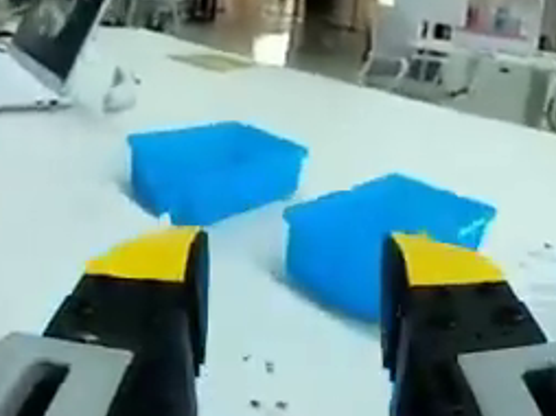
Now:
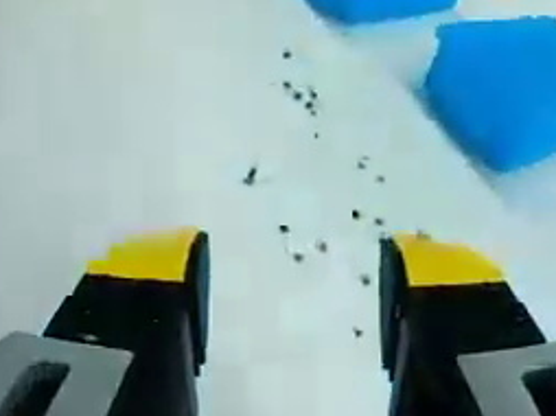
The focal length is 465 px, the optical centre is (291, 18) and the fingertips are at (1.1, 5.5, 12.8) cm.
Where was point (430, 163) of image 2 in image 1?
[313, 340]
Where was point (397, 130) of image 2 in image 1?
[271, 317]
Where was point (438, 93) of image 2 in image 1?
[302, 272]
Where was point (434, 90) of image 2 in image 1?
[297, 271]
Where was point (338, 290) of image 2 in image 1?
out of view
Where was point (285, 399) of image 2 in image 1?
out of view
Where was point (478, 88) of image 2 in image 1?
[340, 257]
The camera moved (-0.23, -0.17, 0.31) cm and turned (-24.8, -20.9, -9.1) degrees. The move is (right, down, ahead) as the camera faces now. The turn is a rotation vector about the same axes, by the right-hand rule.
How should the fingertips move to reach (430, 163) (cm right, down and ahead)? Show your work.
Match in image 1: (313, 340)
Lens distortion: too large to triangulate
Estimated depth ≈ 29.3 cm
Right of the camera ≈ 9.4 cm
Down from the camera ≈ 9.8 cm
From the fingertips = (right, down, depth) − fingertips = (9.4, 9.8, 29.3) − (1.1, 5.5, 12.8) = (8.3, 4.3, 16.5) cm
Between the fingers? no
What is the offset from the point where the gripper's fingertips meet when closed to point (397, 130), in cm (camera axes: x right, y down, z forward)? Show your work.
Match in image 1: (271, 317)
Lens distortion: too large to triangulate
Estimated depth ≈ 31.6 cm
Right of the camera ≈ 7.5 cm
Down from the camera ≈ 7.9 cm
From the fingertips = (right, down, depth) − fingertips = (7.5, 7.9, 31.6) − (1.1, 5.5, 12.8) = (6.4, 2.4, 18.8) cm
Between the fingers? no
